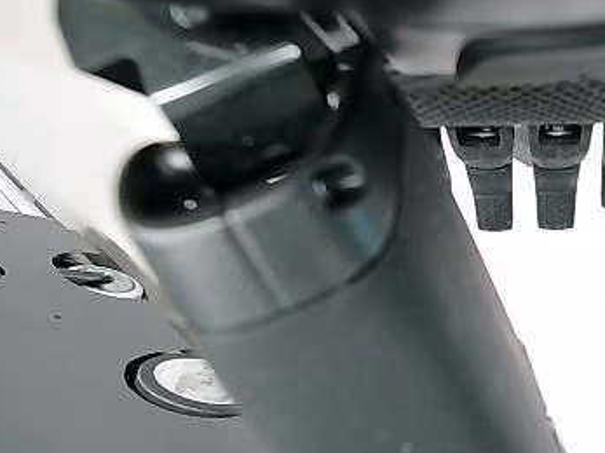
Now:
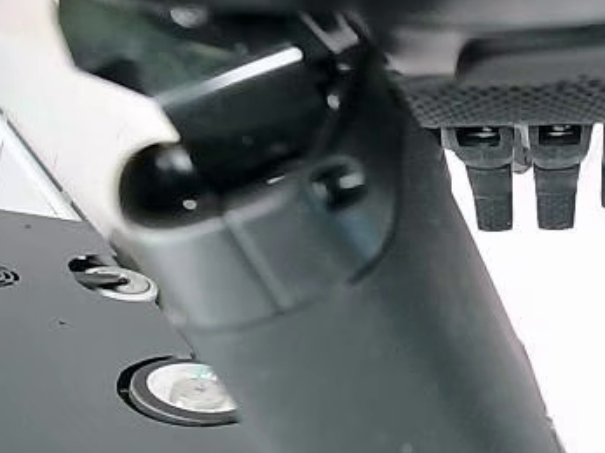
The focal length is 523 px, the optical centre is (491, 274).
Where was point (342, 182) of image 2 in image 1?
on the gripper
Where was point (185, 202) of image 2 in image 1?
on the gripper
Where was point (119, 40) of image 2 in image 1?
on the gripper
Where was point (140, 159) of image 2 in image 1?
on the gripper
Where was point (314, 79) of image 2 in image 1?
on the gripper
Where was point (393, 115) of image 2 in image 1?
on the gripper
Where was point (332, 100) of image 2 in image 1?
on the gripper
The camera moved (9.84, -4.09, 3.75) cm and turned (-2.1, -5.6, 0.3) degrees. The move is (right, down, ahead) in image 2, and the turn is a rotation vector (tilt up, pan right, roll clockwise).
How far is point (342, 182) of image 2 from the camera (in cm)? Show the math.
Same point in image 1: it moves with the camera, so can't triangulate
Depth by eye ~ 5.4 cm
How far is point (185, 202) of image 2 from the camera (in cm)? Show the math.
Same point in image 1: it moves with the camera, so can't triangulate
Depth by eye ~ 5.3 cm
